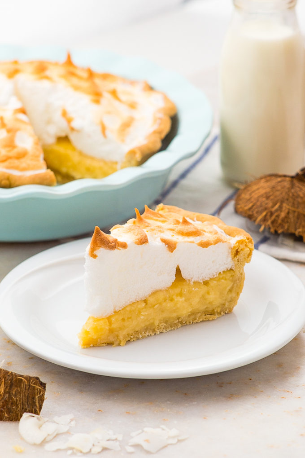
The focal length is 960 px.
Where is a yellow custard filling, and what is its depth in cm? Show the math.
Pixel: (166, 310)
Opposite edges: (80, 340), (243, 283)
Span in pixels = √((243 - 80)² + (340 - 283)²) = 173 px
True span ≈ 10.7 cm
Depth = focal length · true span / span in pixels = 960 · 10.7 / 173 = 59.4 cm
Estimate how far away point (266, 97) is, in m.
0.755
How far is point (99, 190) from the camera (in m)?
0.662
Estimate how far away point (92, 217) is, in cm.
69.3
